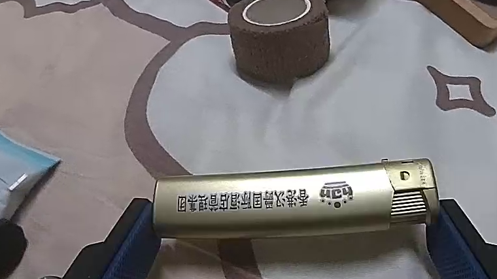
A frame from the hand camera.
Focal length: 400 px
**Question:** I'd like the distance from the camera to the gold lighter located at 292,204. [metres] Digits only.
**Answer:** 0.105

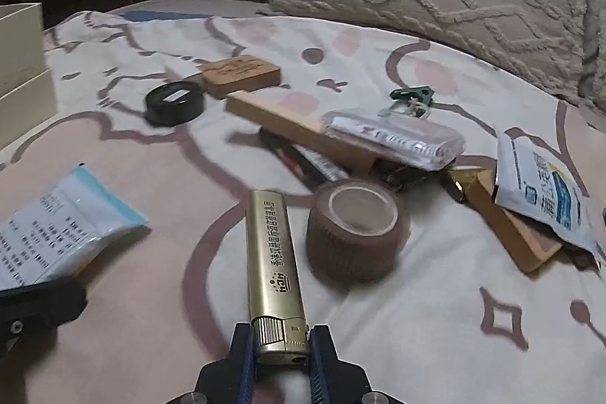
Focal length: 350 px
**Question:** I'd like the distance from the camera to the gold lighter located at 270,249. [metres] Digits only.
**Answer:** 0.138

